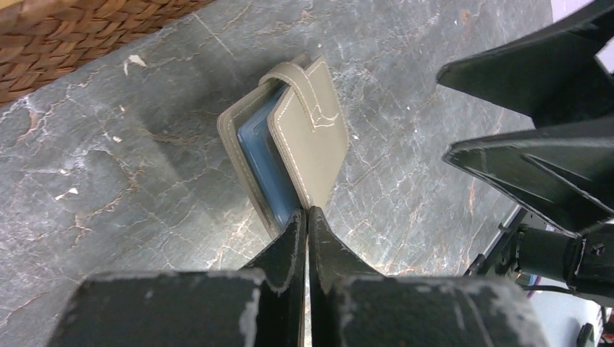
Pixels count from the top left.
**Question:** From this vantage point, how far off is the spot at (95, 157), in cm? Number only.
**Answer:** 15.2

**Question:** Which of the spot at (530, 237) and the spot at (227, 163) is at the greater distance from the camera?
**Answer:** spot at (530, 237)

**Question:** Tell me how far into the scene the spot at (140, 213) sits, measured from the camera. I need it in cm. Number only.
**Answer:** 16.6

**Question:** Estimate how far from the lens the spot at (1, 204) is. I need it in cm. Number only.
**Answer:** 13.4

